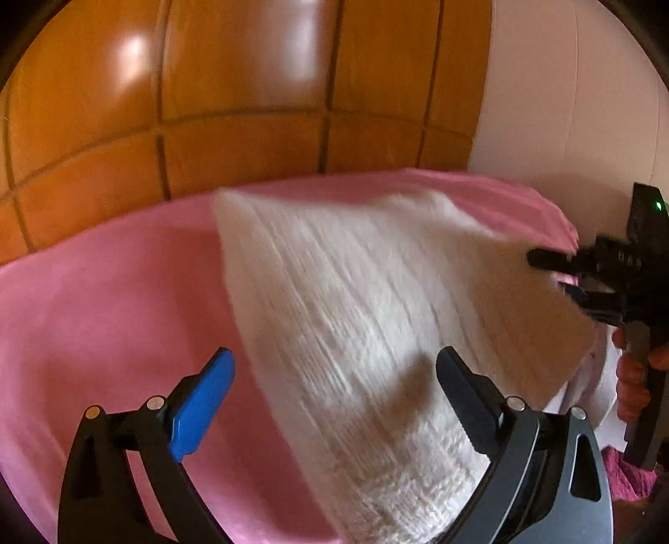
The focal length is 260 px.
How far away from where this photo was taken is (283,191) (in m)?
0.498

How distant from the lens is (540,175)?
692 mm

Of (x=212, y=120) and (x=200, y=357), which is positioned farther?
(x=212, y=120)

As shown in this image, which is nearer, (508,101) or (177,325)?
(177,325)

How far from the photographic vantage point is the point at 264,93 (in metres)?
0.431

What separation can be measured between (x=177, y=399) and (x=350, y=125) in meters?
0.697

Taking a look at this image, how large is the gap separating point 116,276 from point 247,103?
0.418 metres

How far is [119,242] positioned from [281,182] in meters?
0.372

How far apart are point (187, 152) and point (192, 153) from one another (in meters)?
0.013

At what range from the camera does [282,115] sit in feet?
1.602

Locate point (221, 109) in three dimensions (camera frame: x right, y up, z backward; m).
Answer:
(-0.227, 0.343, -0.405)

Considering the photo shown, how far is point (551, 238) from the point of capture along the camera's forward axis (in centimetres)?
43.0

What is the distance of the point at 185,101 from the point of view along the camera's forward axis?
0.351 metres

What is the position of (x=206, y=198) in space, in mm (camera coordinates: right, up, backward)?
(-255, 160, -458)

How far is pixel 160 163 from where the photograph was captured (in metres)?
0.398

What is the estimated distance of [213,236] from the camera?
0.342m

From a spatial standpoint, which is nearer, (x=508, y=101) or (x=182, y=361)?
(x=182, y=361)

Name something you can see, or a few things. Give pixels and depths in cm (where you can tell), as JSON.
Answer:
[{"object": "pink cover", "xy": [105, 318]}, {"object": "wooden panel", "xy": [251, 105], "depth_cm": 43.5}, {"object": "white knit", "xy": [376, 318]}]
